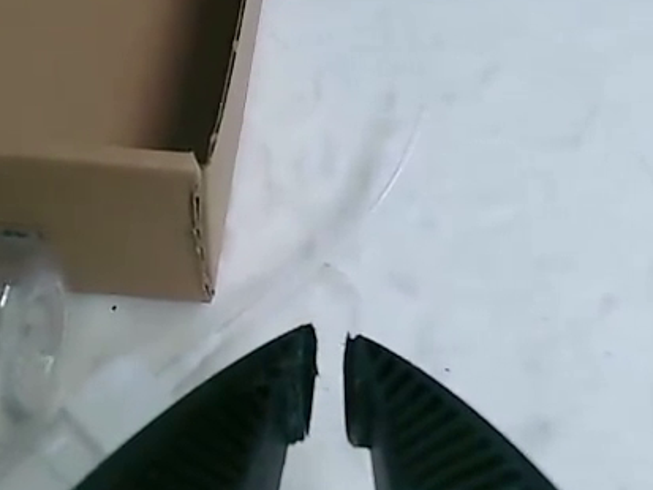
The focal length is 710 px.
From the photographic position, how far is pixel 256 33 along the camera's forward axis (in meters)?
0.24

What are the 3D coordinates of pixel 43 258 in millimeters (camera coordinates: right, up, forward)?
(-60, -3, 154)

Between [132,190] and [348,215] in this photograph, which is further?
[348,215]

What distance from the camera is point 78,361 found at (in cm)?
17.3

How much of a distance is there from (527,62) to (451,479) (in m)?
0.19

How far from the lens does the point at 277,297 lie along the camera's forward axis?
187 mm

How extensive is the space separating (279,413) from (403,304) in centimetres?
8.1

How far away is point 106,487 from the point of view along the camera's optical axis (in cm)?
9.3

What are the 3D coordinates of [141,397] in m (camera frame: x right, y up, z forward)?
(-0.043, -0.036, 0.168)

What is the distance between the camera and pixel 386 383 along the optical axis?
0.12m

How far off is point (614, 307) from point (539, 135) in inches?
2.51

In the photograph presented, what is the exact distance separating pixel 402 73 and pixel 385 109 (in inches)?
0.72

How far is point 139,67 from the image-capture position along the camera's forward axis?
0.23m

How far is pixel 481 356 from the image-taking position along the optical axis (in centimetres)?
18.2

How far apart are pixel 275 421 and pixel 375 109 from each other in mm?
137

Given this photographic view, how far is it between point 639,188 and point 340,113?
0.317ft

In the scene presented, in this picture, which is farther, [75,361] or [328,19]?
[328,19]

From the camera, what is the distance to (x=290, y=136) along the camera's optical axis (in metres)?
0.22

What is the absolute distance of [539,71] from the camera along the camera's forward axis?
0.24 m

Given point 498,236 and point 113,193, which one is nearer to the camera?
point 113,193

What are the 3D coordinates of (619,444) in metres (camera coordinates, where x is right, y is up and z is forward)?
(0.072, -0.049, 0.172)
